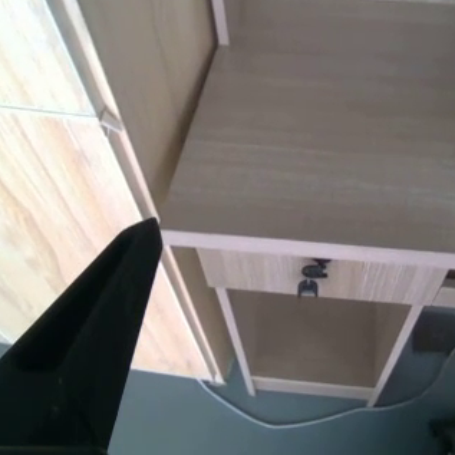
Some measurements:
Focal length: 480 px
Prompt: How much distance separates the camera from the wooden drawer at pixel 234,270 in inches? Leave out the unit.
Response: 22.8

